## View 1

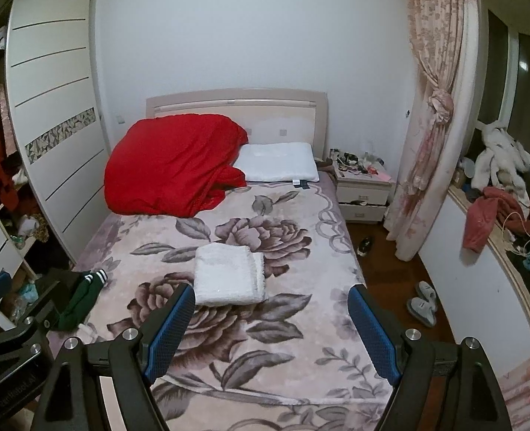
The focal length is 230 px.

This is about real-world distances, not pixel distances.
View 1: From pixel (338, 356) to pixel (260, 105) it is one hundred fifty centimetres.
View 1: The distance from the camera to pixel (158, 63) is one hundred twenty-nine centimetres.
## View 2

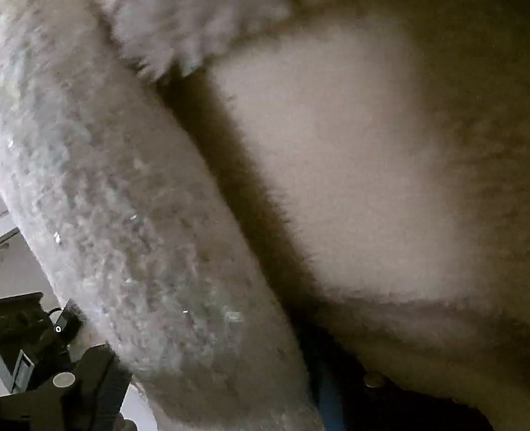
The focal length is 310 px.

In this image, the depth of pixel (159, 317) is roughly eight centimetres.
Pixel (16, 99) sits six centimetres from the camera.
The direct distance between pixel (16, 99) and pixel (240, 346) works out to ten centimetres.
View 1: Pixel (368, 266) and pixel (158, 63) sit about two hundred fourteen centimetres from each other.
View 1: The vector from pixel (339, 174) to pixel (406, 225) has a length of sixty centimetres.
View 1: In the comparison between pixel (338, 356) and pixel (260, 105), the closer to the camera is pixel (338, 356).
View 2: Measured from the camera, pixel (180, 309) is eight centimetres away.
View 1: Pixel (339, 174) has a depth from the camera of one hundred fifty-three centimetres.
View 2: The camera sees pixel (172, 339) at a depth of eight centimetres.
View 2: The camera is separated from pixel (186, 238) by eight centimetres.
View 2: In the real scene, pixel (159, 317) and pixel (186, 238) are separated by two centimetres, point to point.
